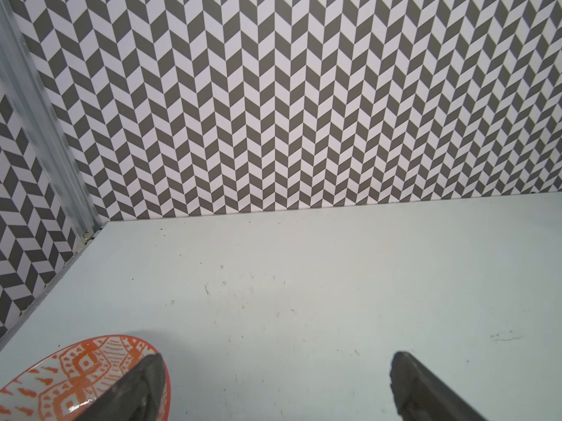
Q: How big is the gap between the gripper tips and the round orange-patterned bowl at x=75, y=374, in centimeters? No need to be exact. Leave out the unit.
A: 21
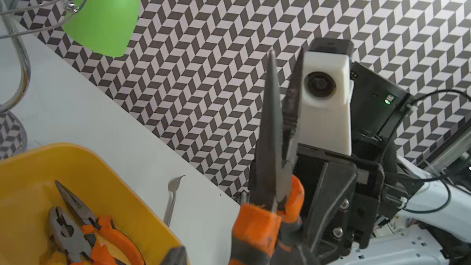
Q: How big is the gap between the gripper tips and the boxed pliers at x=85, y=241, in centimeters? No need to be exact. Leave out the unit.
A: 31
